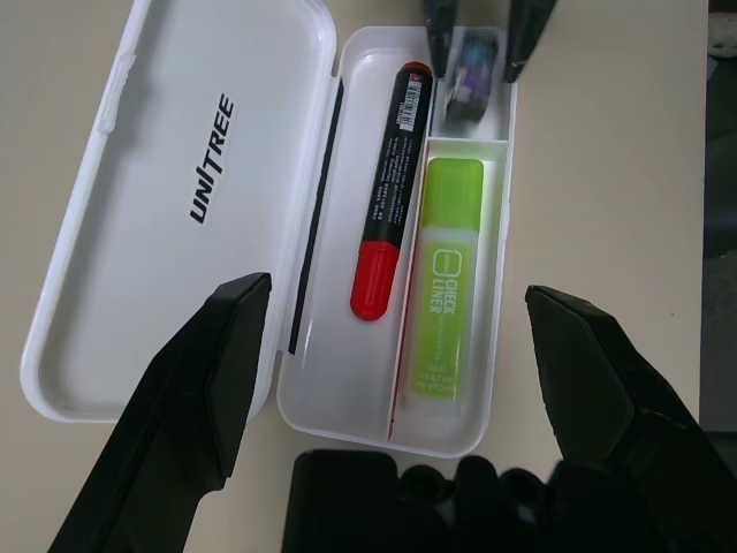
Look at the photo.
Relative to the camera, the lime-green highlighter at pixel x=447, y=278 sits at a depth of 19.1 cm.
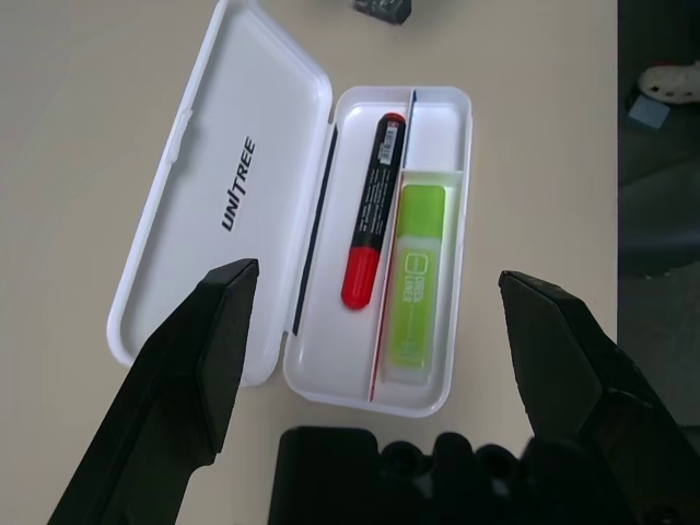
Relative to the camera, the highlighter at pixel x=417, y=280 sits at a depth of 23.3 cm.
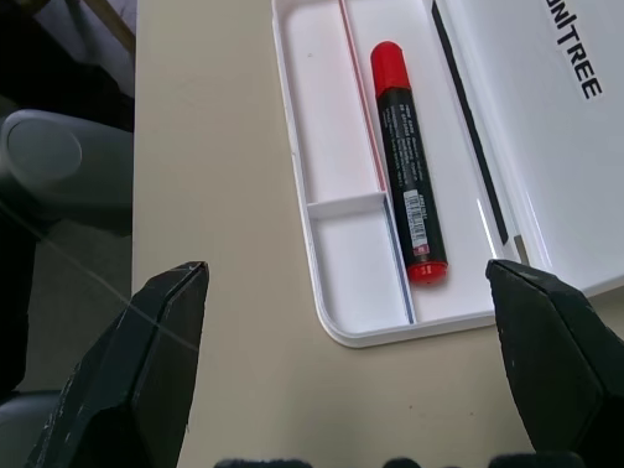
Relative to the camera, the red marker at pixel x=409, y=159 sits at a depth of 22.2 cm.
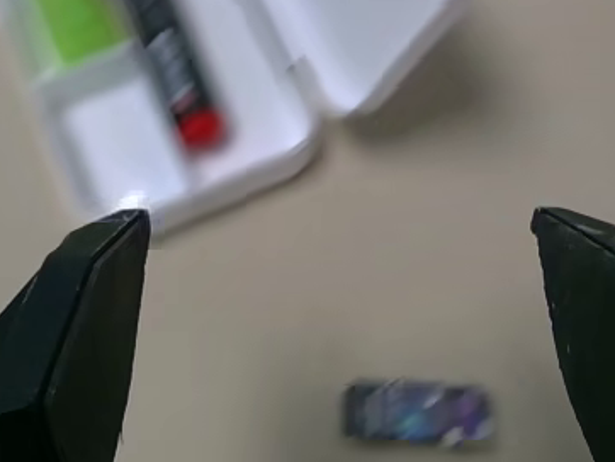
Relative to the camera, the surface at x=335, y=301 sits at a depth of 22.0 cm.
